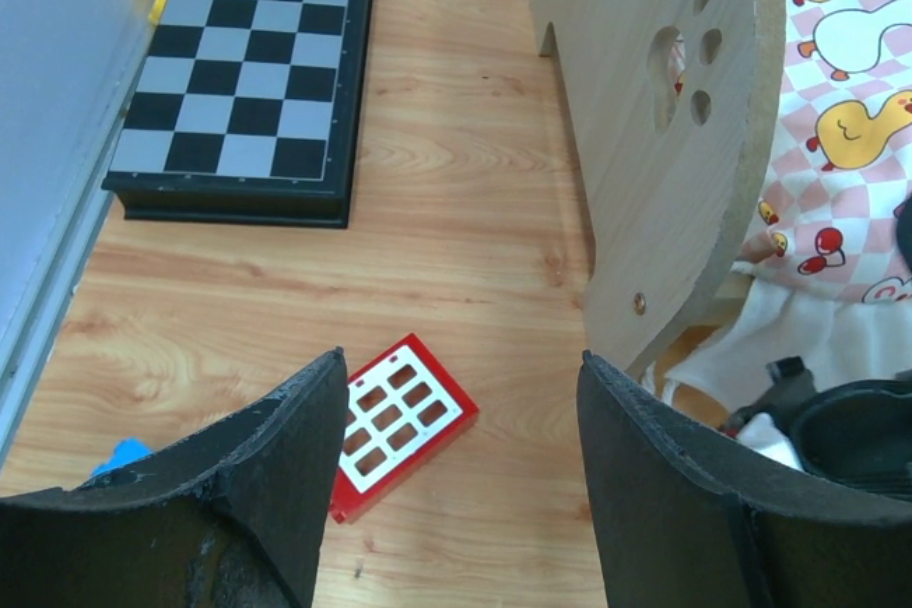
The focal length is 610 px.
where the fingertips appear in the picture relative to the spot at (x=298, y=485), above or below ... above
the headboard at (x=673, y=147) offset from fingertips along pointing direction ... 14.7 cm
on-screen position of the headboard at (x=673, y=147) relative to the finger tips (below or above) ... above
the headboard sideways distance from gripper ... 9.5 cm right
